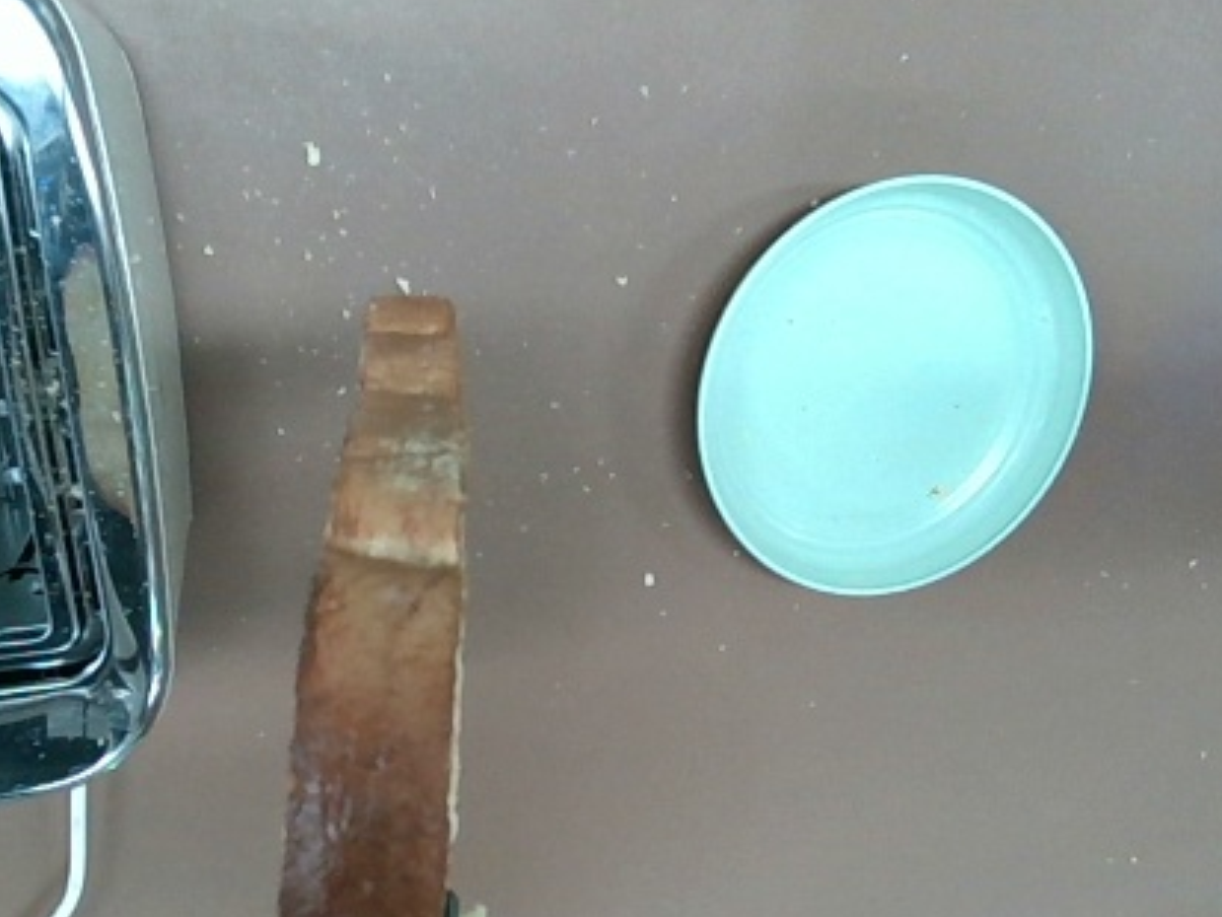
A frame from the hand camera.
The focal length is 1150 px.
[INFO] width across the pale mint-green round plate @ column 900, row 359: 19.8 centimeters
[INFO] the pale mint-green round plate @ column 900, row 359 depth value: 54.5 centimeters
